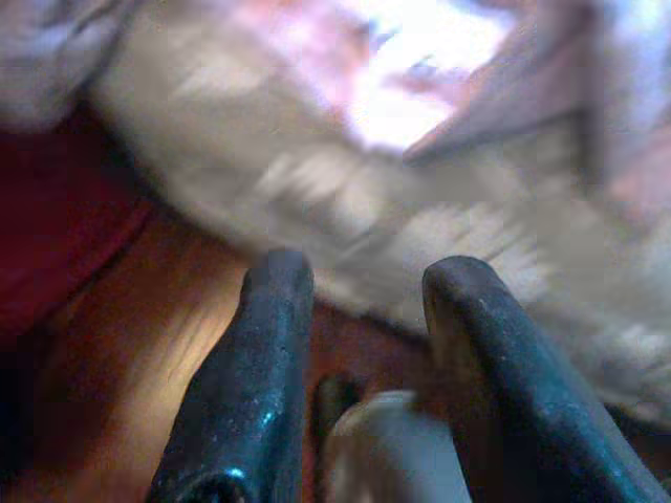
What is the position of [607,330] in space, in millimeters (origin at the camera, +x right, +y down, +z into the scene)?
(205, 57, 325)

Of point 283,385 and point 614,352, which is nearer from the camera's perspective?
point 283,385

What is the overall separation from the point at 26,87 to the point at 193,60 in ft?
0.35

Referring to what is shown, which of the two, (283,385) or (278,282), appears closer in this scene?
(283,385)

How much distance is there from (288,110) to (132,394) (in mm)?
535

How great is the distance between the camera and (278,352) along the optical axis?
6.4 cm

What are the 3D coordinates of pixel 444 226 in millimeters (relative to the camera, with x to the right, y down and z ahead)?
(76, -21, 309)

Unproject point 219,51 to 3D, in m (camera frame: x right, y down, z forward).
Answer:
(-0.083, -0.140, 0.290)

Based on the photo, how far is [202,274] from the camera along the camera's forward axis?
2.199 ft

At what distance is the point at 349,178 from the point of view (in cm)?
30.5

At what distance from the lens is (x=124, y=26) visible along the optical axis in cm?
28.4

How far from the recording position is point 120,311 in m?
0.66

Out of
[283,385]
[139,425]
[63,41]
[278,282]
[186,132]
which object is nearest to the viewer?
[283,385]

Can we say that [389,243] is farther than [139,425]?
No

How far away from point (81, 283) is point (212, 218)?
1.040ft

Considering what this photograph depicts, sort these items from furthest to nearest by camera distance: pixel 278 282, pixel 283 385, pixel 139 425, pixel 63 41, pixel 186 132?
pixel 139 425 > pixel 186 132 > pixel 63 41 > pixel 278 282 > pixel 283 385

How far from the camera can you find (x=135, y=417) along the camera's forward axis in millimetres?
629

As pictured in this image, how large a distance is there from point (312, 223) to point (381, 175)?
67 millimetres

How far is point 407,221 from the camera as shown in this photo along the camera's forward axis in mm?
311

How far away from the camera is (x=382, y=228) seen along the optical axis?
1.036 ft

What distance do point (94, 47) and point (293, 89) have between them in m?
0.13

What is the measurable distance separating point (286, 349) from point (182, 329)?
2.093ft

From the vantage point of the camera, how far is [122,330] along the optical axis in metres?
0.65
